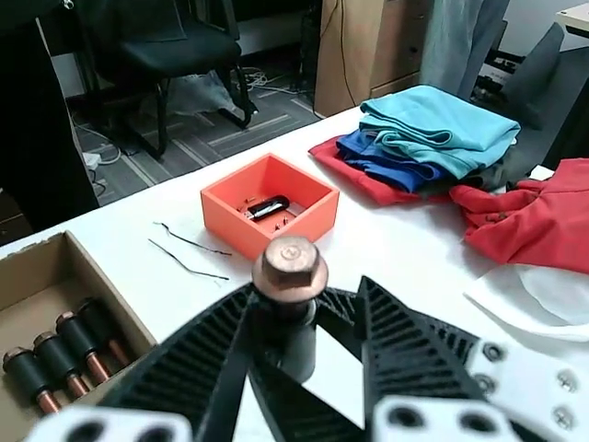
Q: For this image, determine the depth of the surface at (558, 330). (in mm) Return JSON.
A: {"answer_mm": 346}
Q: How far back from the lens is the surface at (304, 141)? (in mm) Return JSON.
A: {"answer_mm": 571}
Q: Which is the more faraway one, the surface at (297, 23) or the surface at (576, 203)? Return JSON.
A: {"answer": "surface at (297, 23)"}
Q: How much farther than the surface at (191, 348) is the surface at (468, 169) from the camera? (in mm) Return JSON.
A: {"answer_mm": 358}
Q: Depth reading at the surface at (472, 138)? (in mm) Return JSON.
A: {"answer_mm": 505}
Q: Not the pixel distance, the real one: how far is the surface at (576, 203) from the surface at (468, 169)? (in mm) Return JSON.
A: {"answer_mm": 107}
